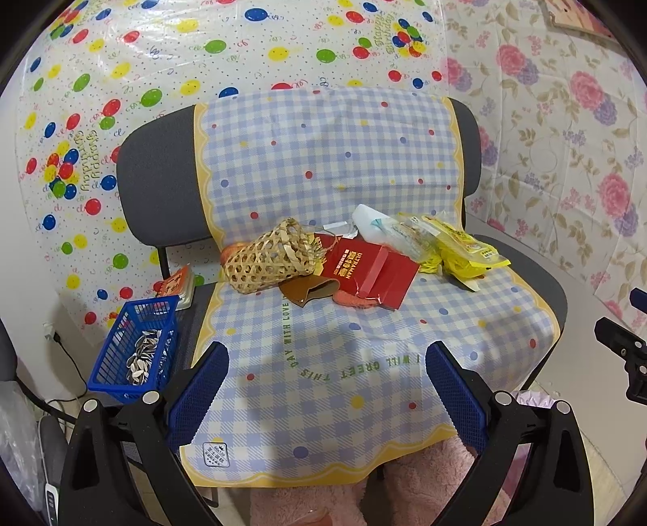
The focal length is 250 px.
The segment joining the red box at [370, 269] and the checked cloth at [324, 162] has a length of 9.5 inches.
The range from the camera to the red box at [370, 269] is 13.2 inches.
The checked cloth at [324, 162] appears at a camera distance of 17.3 inches.
